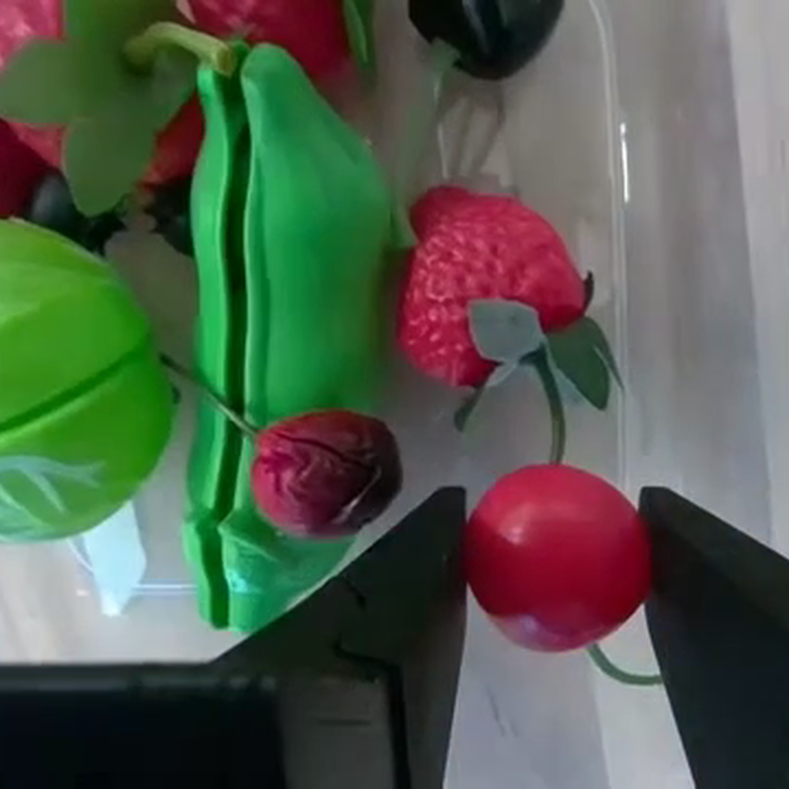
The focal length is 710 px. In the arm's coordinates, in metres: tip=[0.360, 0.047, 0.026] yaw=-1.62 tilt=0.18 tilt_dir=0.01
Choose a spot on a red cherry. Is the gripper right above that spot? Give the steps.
Red cherry: at (555, 555)
Where the gripper would land: (566, 524)
Offset right in the picture ≈ -0.003 m
Offset up in the picture ≈ 0.003 m
Picture right, in the arm's axes = (cos(yaw), sin(yaw)) = (cos(-1.62), sin(-1.62)) = (-0.049, -0.999)
Picture up, in the arm's axes = (-sin(yaw), cos(yaw)) = (0.999, -0.049)
Move = offset right × picture right + offset up × picture up = -0.003 × (-0.049, -0.999) + 0.003 × (0.999, -0.049) = (0.003, 0.003) m
New position = tip + move = (0.360, 0.047) + (0.003, 0.003) = (0.363, 0.050) m
Length of the move = √(0.003² + 0.003²) = 0.004 m
Lined up (within 0.02 m)? 0.004 < 0.02, so yes
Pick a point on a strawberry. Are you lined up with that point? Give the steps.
Strawberry: at (485, 281)
Where the gripper would land: (566, 524)
Offset right in the picture ≈ -0.012 m
Offset up in the picture ≈ 0.036 m
Picture right, in the arm's axes = (cos(yaw), sin(yaw)) = (cos(-1.62), sin(-1.62)) = (-0.049, -0.999)
Picture up, in the arm's axes = (-sin(yaw), cos(yaw)) = (0.999, -0.049)
Move = offset right × picture right + offset up × picture up = -0.012 × (-0.049, -0.999) + 0.036 × (0.999, -0.049) = (0.037, 0.010) m
New position = tip + move = (0.360, 0.047) + (0.037, 0.010) = (0.397, 0.057) m
Length of the move = √(0.037² + 0.010²) = 0.038 m
Lined up (within 0.02 m)? 0.038 ≥ 0.02, so no
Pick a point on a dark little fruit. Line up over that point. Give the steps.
Dark little fruit: at (323, 472)
Where the gripper would land: (566, 524)
Offset right in the picture ≈ -0.036 m
Offset up in the picture ≈ 0.009 m
Picture right, in the arm's axes = (cos(yaw), sin(yaw)) = (cos(-1.62), sin(-1.62)) = (-0.049, -0.999)
Picture up, in the arm's axes = (-sin(yaw), cos(yaw)) = (0.999, -0.049)
Move = offset right × picture right + offset up × picture up = -0.036 × (-0.049, -0.999) + 0.009 × (0.999, -0.049) = (0.011, 0.036) m
New position = tip + move = (0.360, 0.047) + (0.011, 0.036) = (0.371, 0.083) m
Length of the move = √(0.011² + 0.036²) = 0.038 m
Lined up before the move (within 0.02 m)? 0.038 ≥ 0.02, so no
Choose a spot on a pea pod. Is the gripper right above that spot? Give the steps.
Pea pod: at (281, 286)
Where the gripper would land: (566, 524)
Offset right in the picture ≈ -0.042 m
Offset up in the picture ≈ 0.036 m
Picture right, in the arm's axes = (cos(yaw), sin(yaw)) = (cos(-1.62), sin(-1.62)) = (-0.049, -0.999)
Picture up, in the arm's axes = (-sin(yaw), cos(yaw)) = (0.999, -0.049)
Move = offset right × picture right + offset up × picture up = -0.042 × (-0.049, -0.999) + 0.036 × (0.999, -0.049) = (0.038, 0.040) m
New position = tip + move = (0.360, 0.047) + (0.038, 0.040) = (0.398, 0.087) m
Length of the move = √(0.038² + 0.040²) = 0.055 m
Lined up (within 0.02 m)? 0.055 ≥ 0.02, so no
